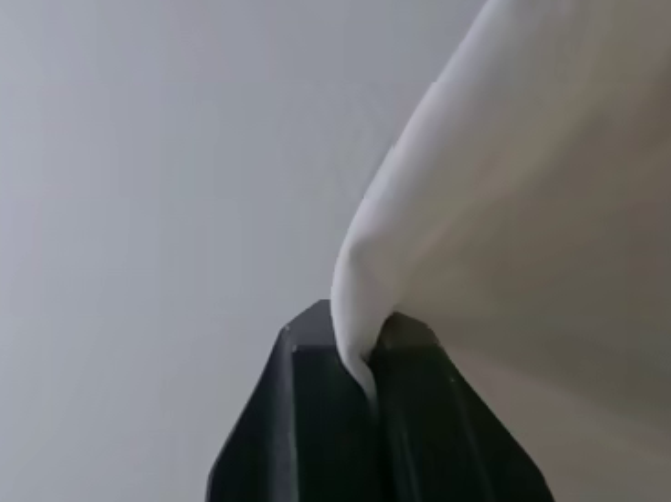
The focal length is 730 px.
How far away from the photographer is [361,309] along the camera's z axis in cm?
7.9

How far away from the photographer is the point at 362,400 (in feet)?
0.232

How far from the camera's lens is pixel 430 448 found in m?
0.065

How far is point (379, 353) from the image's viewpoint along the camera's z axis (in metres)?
0.075

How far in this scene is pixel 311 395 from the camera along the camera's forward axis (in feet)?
0.231
